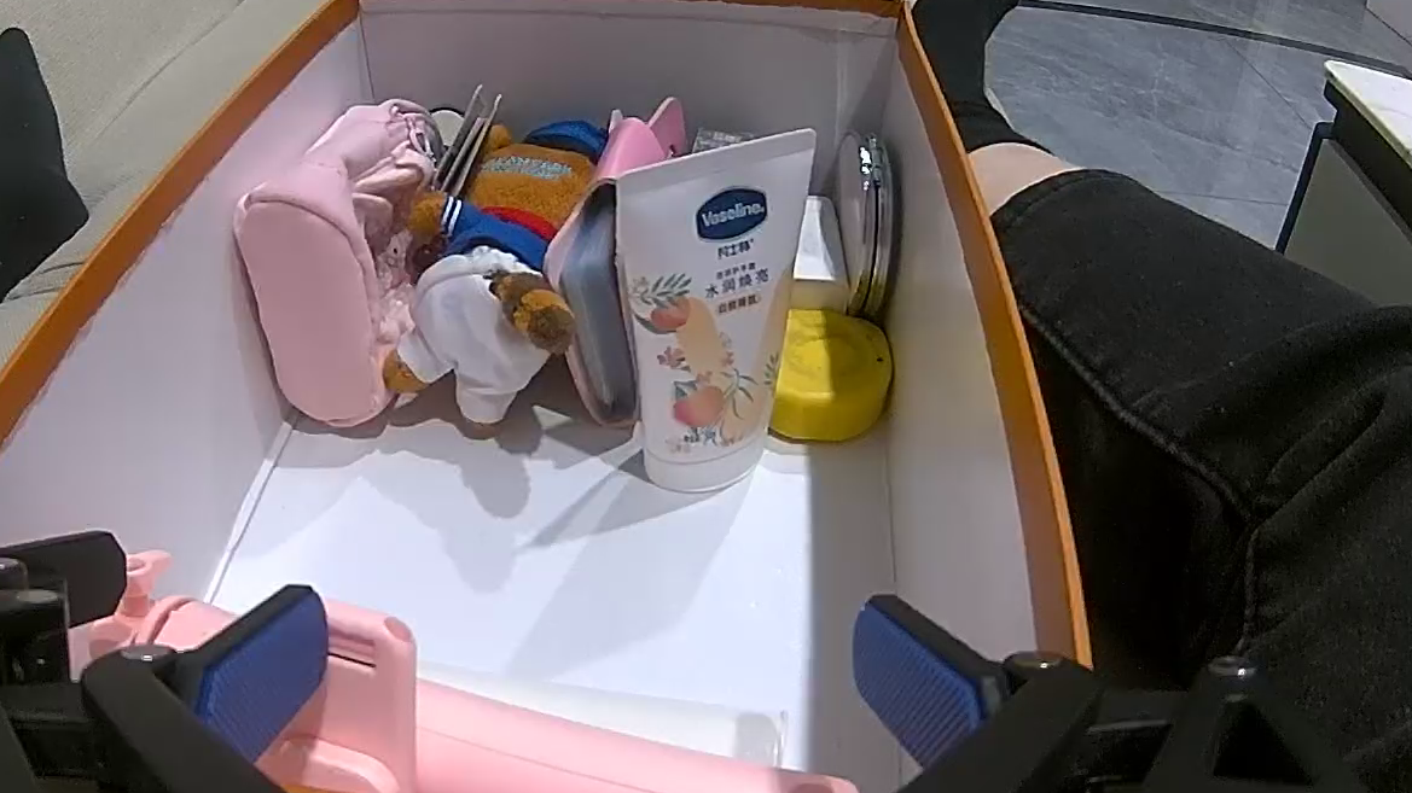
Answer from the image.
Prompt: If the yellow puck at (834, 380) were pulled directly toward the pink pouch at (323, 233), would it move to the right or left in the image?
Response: Left.

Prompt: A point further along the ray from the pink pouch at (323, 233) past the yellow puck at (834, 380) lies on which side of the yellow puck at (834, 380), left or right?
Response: Right.

